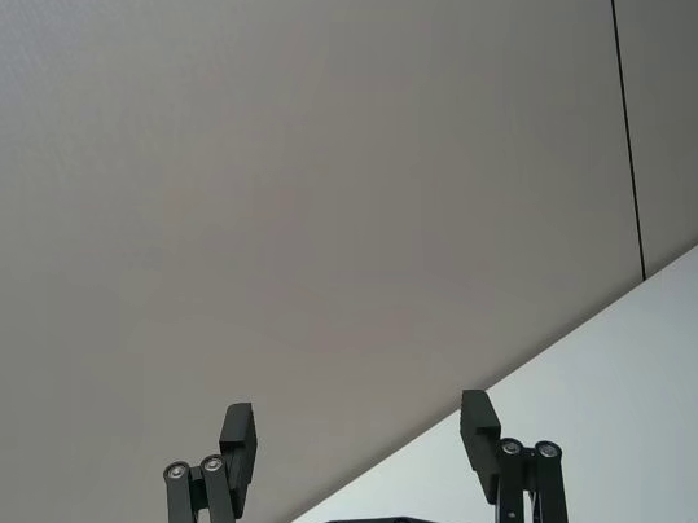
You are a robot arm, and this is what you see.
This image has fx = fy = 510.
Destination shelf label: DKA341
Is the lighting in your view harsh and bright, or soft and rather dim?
Soft and rather dim
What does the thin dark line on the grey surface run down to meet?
The edge of the white surface
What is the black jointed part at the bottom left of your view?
It is one of the fingers of your own gripper.
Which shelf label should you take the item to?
The item should go to the shelf labelled DKA341.
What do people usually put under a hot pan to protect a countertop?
A trivet
For this image, determine the depth of the spot at [494, 209].
17.2 inches
Can you tell how far the point at pixel [238, 161] is from the camera?
12.5 inches
